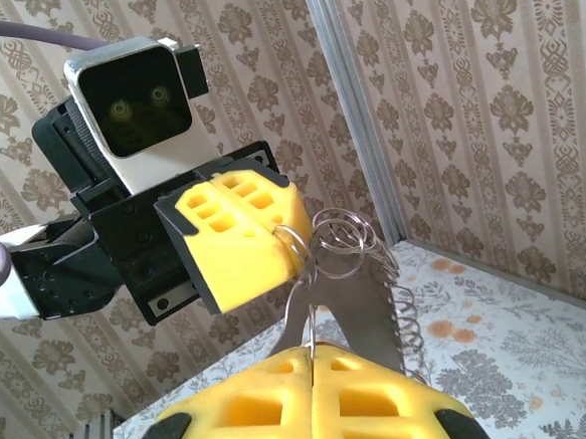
What's the distance to the point at (442,171) from the camera position?
Answer:
74.2 centimeters
Of the two, the point at (513,314) and the point at (345,160), which one is farther back?
Answer:
The point at (345,160)
Tell me the distance from the camera to the point at (173,70).
Answer:
17.4 centimeters
